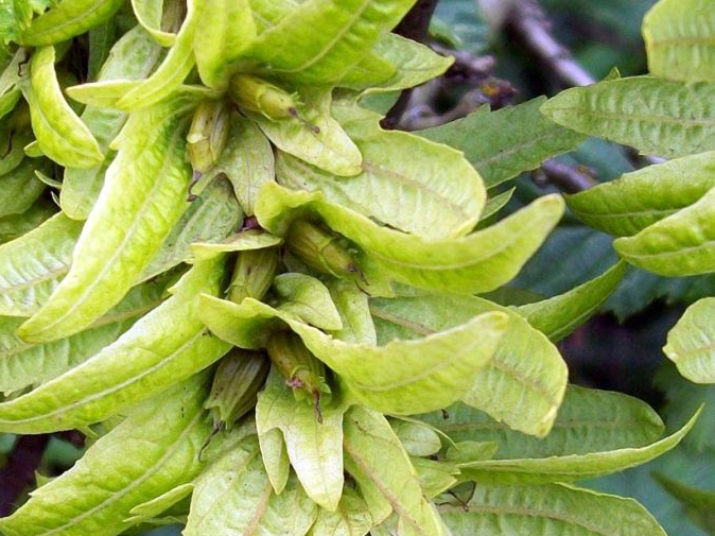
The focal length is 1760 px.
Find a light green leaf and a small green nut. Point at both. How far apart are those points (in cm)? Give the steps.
Light green leaf: at (121, 365), depth ≈ 15.0 cm
Small green nut: at (237, 386), depth ≈ 16.1 cm
Offset in the image plane ≈ 1.0 cm
Depth offset = 16.1 - 15.0 = 1.1 cm
Distance = √(offset in the image plane² + depth offset²) = √(1.0² + 1.1²) = 1.5 cm
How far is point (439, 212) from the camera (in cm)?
14.9
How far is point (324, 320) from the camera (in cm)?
15.3
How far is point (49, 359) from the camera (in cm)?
15.9
